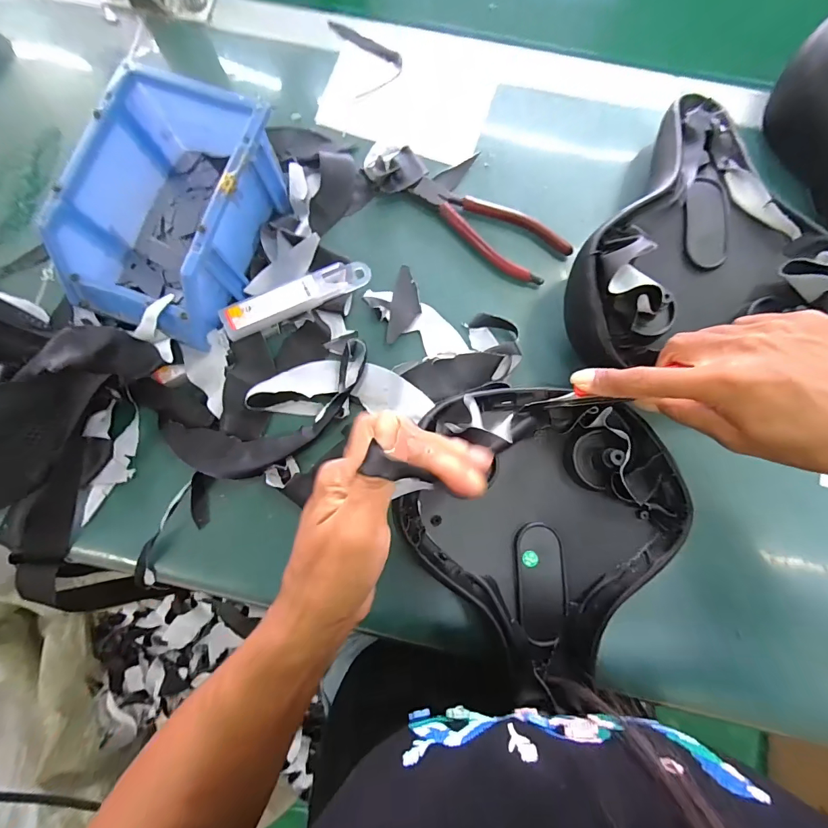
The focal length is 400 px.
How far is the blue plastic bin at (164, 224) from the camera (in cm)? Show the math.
Endpoints: (224, 89), (113, 319)
True size: about 20.1 cm
Size in pixels = sqrt((224 - 113)^2 + (319 - 89)^2) = 255 px
Distance = focal length * true size / size in pixels = 400 * 20.1 / 255 = 31.5 cm
